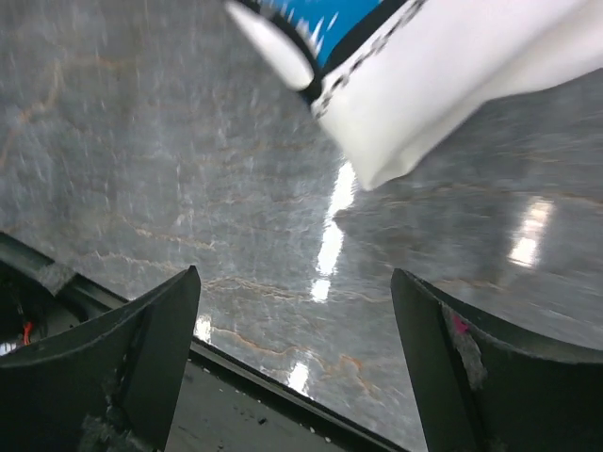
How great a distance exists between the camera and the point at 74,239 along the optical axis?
32.0 centimetres

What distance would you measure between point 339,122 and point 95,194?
23.3 cm

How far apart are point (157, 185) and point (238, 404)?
172 mm

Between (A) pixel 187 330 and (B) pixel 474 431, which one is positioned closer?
(B) pixel 474 431

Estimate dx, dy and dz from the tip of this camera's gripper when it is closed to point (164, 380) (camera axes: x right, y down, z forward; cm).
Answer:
(-3.9, 2.6, -3.8)

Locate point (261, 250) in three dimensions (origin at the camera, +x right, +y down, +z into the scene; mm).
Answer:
(-25, 15, 240)

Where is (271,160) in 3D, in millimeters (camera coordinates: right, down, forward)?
(-17, -41, 225)

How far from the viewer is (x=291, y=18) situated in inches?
6.23

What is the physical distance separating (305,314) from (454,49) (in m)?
0.17

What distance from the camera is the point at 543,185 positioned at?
0.552 feet

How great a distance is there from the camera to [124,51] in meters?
0.26

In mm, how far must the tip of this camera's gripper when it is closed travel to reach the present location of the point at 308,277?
80

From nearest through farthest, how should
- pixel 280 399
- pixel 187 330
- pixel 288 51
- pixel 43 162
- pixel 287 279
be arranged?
pixel 187 330 < pixel 288 51 < pixel 287 279 < pixel 280 399 < pixel 43 162

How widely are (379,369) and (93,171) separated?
262 millimetres

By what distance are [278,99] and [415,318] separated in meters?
0.15

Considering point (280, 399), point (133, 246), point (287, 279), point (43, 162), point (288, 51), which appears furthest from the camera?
point (43, 162)

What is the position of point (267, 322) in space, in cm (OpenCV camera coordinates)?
(-2.2, 6.4, 24.7)

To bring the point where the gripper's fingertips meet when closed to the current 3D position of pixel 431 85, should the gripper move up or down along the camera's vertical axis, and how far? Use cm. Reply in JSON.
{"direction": "up", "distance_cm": 7.4}

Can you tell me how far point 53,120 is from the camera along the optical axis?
12.05 inches

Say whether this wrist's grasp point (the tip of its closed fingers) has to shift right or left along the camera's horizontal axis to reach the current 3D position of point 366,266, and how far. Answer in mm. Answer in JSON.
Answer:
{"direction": "right", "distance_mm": 40}

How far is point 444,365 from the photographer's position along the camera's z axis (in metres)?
0.10

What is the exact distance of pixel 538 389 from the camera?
60 mm

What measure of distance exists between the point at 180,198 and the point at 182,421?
0.600 ft

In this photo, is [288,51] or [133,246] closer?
[288,51]

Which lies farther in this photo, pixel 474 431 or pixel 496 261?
pixel 496 261

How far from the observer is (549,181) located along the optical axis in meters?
0.17

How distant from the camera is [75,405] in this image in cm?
6.7
